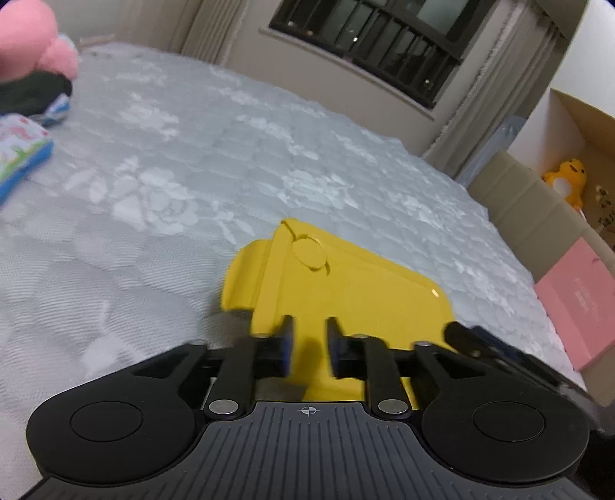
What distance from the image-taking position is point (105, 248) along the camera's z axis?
21.1 cm

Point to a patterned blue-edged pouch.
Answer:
[19,158]

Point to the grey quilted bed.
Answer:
[192,173]

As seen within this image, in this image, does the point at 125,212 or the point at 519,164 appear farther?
the point at 519,164

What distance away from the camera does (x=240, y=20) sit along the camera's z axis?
54.82 inches

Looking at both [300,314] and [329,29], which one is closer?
[300,314]

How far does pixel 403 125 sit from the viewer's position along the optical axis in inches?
76.94

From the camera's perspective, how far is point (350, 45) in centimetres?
166.8

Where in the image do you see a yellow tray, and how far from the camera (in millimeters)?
[358,289], 231 millimeters

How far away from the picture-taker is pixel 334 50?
166.5 cm

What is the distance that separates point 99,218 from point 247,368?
0.820ft

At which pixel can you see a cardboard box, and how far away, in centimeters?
(538,208), 93.1 centimeters

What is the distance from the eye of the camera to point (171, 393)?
6.1cm

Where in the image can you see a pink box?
(577, 300)

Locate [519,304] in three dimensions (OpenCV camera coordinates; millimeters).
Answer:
(543, 131, 584)

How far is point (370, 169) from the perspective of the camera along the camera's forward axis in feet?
2.375

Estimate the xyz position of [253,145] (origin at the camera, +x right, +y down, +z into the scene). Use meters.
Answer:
(-0.101, -0.202, 0.506)

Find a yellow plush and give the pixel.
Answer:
(569,177)

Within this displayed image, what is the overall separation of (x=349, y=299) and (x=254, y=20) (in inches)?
81.09

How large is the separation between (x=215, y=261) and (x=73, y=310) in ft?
0.467

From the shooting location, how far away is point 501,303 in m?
0.525

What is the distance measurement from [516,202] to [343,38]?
1591 mm

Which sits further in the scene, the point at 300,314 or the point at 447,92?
the point at 447,92
